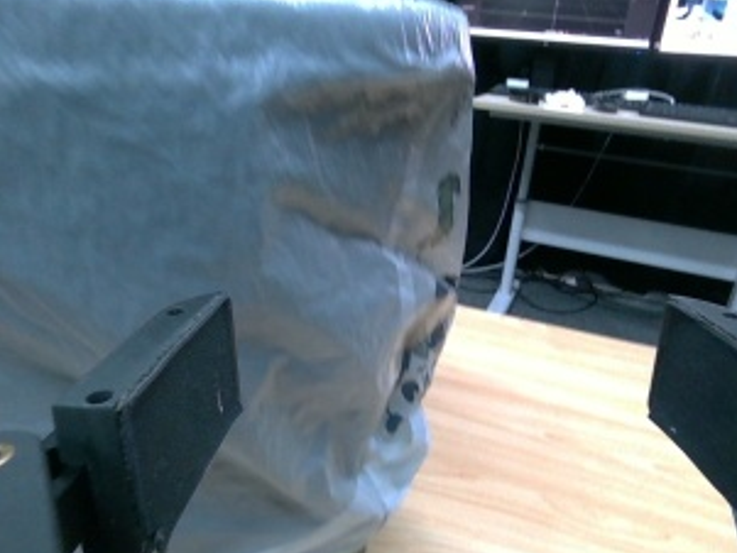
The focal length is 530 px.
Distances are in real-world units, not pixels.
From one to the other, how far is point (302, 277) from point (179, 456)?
56mm

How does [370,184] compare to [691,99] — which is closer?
[370,184]

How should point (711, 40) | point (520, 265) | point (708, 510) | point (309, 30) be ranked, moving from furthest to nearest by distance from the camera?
point (520, 265) > point (711, 40) > point (708, 510) > point (309, 30)

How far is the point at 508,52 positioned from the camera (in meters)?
1.858

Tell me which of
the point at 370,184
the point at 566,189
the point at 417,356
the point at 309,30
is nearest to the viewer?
the point at 309,30

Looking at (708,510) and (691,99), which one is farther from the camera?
(691,99)

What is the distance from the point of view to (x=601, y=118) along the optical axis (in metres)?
1.267

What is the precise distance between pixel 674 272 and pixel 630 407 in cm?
175.4

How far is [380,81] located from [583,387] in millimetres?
394

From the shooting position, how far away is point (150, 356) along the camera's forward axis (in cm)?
7.2

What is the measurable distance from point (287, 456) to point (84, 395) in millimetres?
94

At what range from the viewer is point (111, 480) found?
0.063 meters

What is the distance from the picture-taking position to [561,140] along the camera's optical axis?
1798 mm

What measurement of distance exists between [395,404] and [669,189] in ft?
6.017

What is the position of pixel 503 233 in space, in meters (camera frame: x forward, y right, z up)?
(2.041, 0.524, 0.166)

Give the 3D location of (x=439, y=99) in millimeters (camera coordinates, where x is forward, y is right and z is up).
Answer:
(139, 19, 46)

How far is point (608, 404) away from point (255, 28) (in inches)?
16.27

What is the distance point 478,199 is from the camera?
82.09 inches

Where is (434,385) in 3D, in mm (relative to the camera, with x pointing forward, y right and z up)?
(438, 55, -90)

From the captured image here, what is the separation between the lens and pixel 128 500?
0.211 feet

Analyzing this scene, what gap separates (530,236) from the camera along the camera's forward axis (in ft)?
6.081

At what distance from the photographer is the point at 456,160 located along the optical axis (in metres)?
0.171
